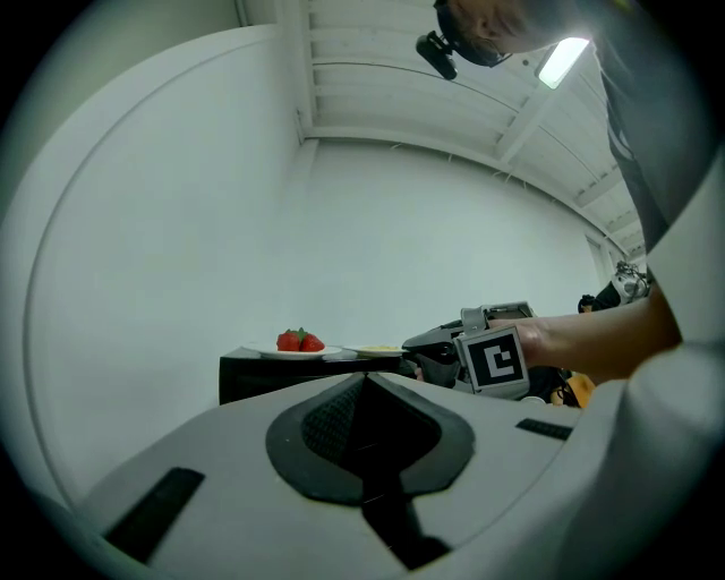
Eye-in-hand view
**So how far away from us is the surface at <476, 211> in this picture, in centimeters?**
It's 122.9 centimeters away.

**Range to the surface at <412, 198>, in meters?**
I'd say 1.176 meters.

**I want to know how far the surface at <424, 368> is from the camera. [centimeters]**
Its depth is about 23.1 centimeters.

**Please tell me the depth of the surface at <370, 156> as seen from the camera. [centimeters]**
About 122.9 centimeters.

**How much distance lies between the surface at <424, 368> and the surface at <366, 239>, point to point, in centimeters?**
Roughly 94.7 centimeters.

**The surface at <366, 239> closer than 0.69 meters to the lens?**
No.

